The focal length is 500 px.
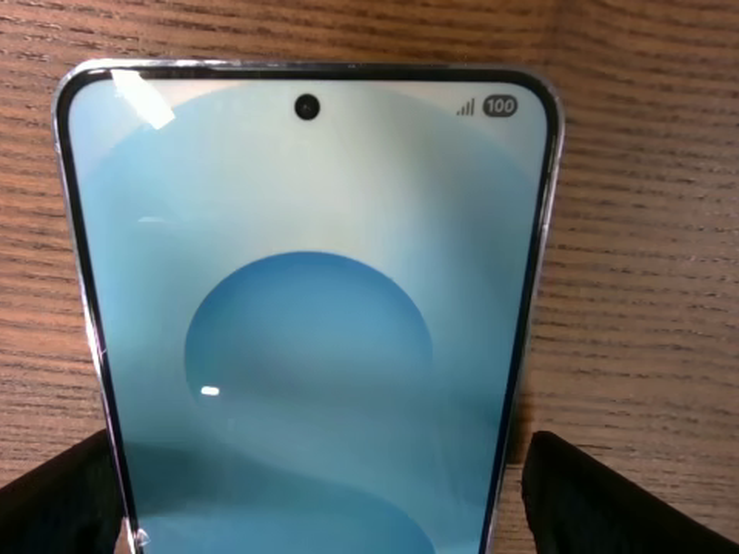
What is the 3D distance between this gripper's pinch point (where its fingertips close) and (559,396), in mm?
45

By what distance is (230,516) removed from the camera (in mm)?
93

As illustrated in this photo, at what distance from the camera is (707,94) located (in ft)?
0.262

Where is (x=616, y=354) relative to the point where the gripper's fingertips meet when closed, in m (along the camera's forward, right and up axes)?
(0.000, 0.053, 0.020)

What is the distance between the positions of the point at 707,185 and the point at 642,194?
0.011 metres

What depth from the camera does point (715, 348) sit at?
3.79 inches

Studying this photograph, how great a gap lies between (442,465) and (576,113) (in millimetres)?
65

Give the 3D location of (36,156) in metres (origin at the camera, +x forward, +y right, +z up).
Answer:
(0.074, -0.052, 0.019)

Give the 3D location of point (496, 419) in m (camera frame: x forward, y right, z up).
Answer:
(0.092, 0.023, -0.026)

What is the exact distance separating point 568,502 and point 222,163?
0.075 meters

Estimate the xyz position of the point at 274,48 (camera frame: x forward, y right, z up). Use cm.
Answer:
(7.2, -1.4, 3.3)

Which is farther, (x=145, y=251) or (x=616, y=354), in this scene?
(x=616, y=354)

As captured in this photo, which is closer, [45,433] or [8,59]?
[8,59]

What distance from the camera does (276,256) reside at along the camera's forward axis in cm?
7.7

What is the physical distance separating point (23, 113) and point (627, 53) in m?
0.091

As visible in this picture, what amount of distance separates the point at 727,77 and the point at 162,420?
0.349ft

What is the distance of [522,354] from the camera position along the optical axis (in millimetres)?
89

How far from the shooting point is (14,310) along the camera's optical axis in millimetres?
82

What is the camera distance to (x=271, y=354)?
82mm

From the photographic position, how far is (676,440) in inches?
4.07

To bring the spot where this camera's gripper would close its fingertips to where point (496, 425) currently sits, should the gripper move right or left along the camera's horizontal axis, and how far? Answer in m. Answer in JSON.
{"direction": "right", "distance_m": 0.031}

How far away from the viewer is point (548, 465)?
0.292 ft
